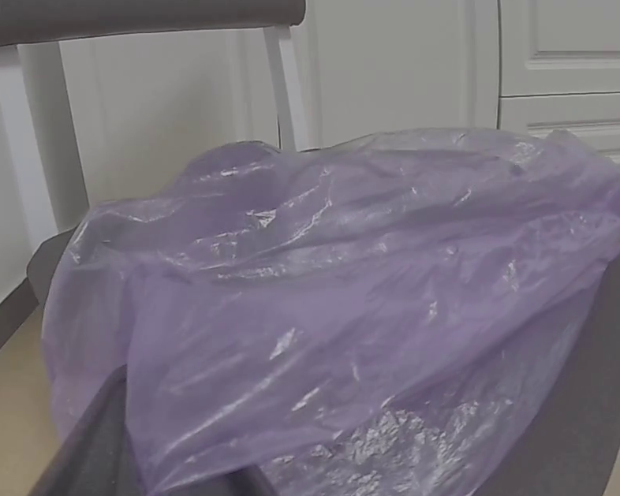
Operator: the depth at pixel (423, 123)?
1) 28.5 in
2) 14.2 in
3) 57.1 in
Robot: 1
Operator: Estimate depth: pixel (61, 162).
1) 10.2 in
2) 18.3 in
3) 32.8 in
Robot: 3
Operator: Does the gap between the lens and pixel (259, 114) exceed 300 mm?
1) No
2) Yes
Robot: 2
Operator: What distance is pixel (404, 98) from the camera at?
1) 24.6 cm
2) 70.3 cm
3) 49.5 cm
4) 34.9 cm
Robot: 2
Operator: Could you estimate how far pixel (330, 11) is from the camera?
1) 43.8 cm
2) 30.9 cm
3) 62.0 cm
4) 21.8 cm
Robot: 3
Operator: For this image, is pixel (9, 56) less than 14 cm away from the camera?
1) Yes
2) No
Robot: 2
